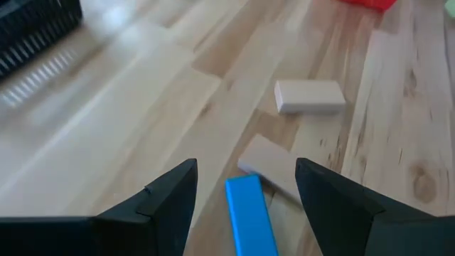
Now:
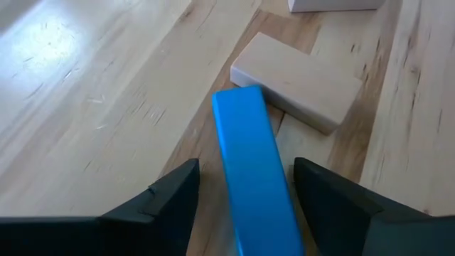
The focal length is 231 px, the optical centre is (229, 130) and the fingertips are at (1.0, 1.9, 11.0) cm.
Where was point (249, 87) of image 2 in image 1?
[251, 175]
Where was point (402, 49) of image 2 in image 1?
[354, 144]
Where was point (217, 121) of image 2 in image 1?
[229, 201]
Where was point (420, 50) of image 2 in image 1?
[366, 145]
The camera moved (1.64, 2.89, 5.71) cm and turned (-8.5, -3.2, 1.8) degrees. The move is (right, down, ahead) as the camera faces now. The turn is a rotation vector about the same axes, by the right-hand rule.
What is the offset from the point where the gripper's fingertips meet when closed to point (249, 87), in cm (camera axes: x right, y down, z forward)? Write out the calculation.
In image 1: (251, 175)
Lens distortion: small
Corrected for the turn = (251, 175) rotated by (8.5, 3.2, -1.8) degrees = (264, 139)
Parallax in y = 139 - 87 = 52 px
Pixels from centre = 139 - 130 = 9 px
Depth = (focal length * move down - pixels from centre * move ahead) / parallax = (231 * 2.89 - 9 * 5.71) / 52 = (667.59 - 51.39) / 52 = 616.2 / 52 = 11.9 cm
Right of the camera = (x - centre x) * depth / focal length = (249 - 229) * 11.9 / 231 = 1.0 cm
Down from the camera = (y - centre y) * depth / focal length = (87 - 130) * 11.9 / 231 = -2.2 cm
From the fingertips = (right, down, depth) - fingertips = (1.0, -2.2, 11.9) - (1.0, 1.9, 11.0) = (0.0, -4.1, 0.9) cm
Would closing now pinch that exact spot? no
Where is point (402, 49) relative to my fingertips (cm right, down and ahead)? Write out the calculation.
In image 1: (354, 144)
Lens distortion: small
Corrected for the turn = (354, 144) rotated by (8.5, 3.2, -1.8) degrees = (372, 105)
Parallax in y = 105 - 49 = 56 px
Pixels from centre = 105 - 130 = -25 px
Depth = (focal length * move down - pixels from centre * move ahead) / parallax = (231 * 2.89 - (-25) * 5.71) / 56 = (667.59 - (-142.75)) / 56 = 810.34 / 56 = 14.5 cm
Right of the camera ≈ 11.1 cm
Down from the camera ≈ -5.1 cm
From the fingertips = (right, down, depth) - fingertips = (11.1, -5.1, 14.5) - (1.0, 1.9, 11.0) = (10.1, -7.0, 3.5) cm
Would closing now pinch that exact spot? no
